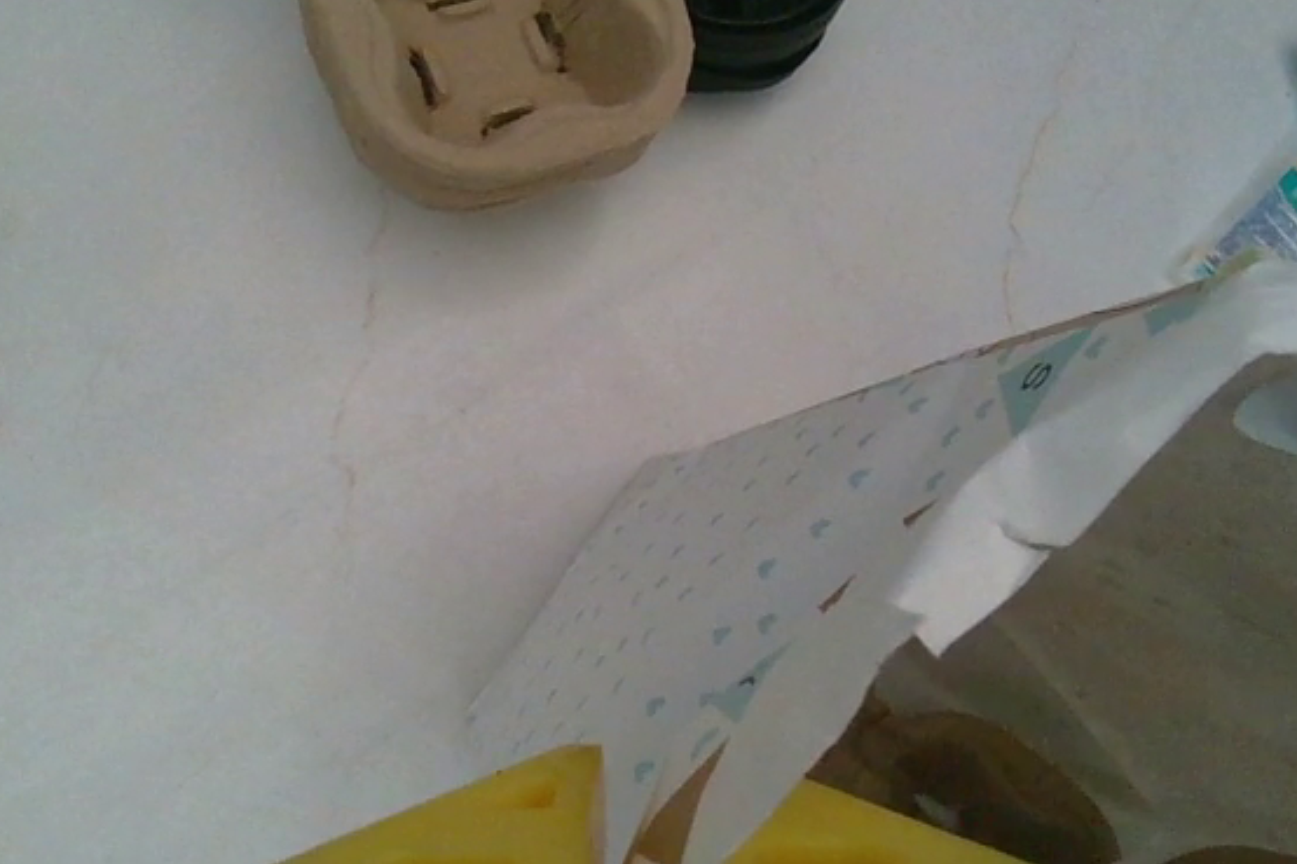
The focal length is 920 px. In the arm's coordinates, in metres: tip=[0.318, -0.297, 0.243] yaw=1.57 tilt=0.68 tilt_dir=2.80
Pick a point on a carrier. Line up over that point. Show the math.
Carrier: pixel (495, 31)
Spot straight below the gripper: (639, 793)
Error right in the picture ≈ 0.002 m
Error up in the picture ≈ 0.212 m
Picture right, in the arm's axes = (cos(yaw), sin(yaw)) = (cos(1.57), sin(1.57)) = (0.001, 1.000)
Picture up, in the arm's axes = (-sin(yaw), cos(yaw)) = (-1.000, 0.001)
Move = error right * picture right + error up * picture up = 0.002 * (0.001, 1.000) + 0.212 * (-1.000, 0.001) = (-0.212, 0.002) m
Goal = tip + move = (0.318, -0.297) + (-0.212, 0.002) = (0.106, -0.295) m
Distance to move = sqrt((-0.212)^2 + 0.002^2) = 0.212 m
Already lined up (within 0.02 m)? 0.212 >= 0.02, so no
